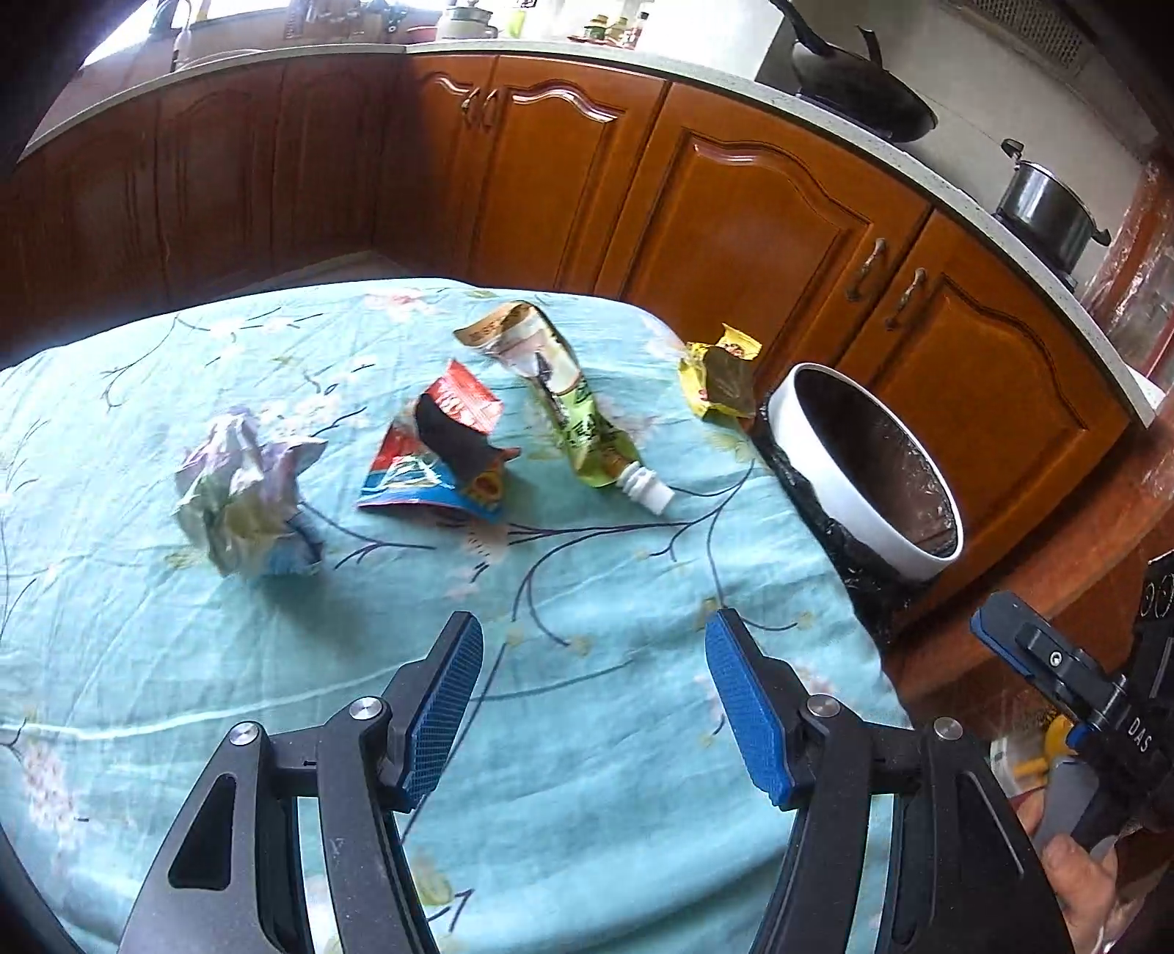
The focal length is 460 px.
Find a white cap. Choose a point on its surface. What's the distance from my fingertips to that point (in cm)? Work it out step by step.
Where the fingertips would meet: at (591, 620), depth ≈ 13.1 cm
White cap: at (647, 489), depth ≈ 22.1 cm
Forward = object depth − fingertip depth = 22.1 − 13.1 = 9.0 cm
Right of the fingertips ≈ 2.7 cm
Down from the fingertips ≈ -4.1 cm
Total distance = √(forward² + right² + down²) = √(9.0² + 2.7² + (-4.1)²) = 10.3 cm
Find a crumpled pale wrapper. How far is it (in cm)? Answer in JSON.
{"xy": [243, 500], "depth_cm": 11.5}
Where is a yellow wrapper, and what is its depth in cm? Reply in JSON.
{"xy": [720, 374], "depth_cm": 27.6}
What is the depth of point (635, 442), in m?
0.26
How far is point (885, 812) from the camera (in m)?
0.15
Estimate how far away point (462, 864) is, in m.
0.11
